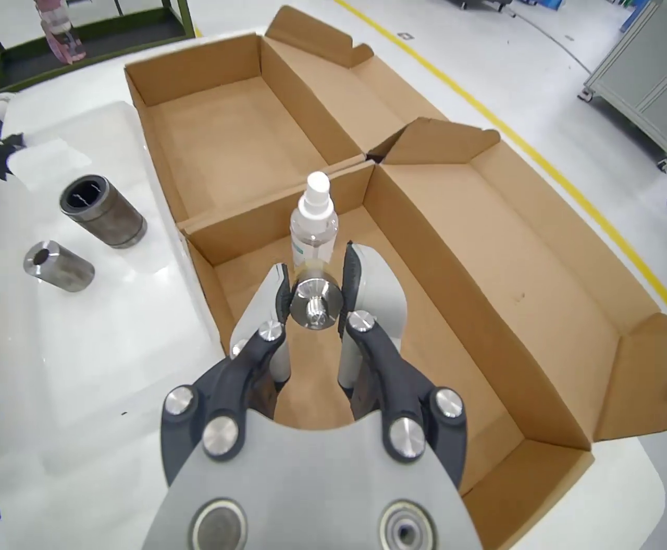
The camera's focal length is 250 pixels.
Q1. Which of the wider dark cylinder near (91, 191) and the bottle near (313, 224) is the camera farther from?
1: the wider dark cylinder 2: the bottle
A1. 1

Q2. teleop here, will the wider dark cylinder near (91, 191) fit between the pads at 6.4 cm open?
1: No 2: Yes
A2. 2

